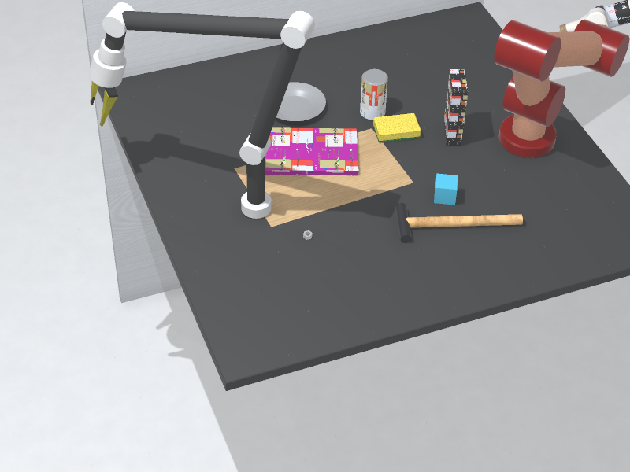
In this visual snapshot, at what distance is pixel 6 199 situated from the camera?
437.5cm

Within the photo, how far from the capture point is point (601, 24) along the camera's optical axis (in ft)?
10.684

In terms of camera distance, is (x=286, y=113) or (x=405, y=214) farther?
(x=286, y=113)

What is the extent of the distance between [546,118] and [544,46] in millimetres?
265

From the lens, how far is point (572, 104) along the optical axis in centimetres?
480.1

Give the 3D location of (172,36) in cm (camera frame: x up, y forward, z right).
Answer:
(52.9, 343.1, -37.9)

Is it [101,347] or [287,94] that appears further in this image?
[101,347]

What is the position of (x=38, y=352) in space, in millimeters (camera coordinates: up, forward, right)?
(-350, 3904, -832)

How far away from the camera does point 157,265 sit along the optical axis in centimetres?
399.8

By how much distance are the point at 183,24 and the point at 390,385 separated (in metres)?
1.470

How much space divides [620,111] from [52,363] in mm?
2277

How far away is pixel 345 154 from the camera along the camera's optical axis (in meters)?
3.237

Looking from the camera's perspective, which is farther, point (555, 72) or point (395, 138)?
point (555, 72)

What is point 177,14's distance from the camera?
2811 millimetres

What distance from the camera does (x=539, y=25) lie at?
16.896 ft

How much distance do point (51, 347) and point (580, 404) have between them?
158.9 centimetres

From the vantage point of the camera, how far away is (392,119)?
3.316 meters
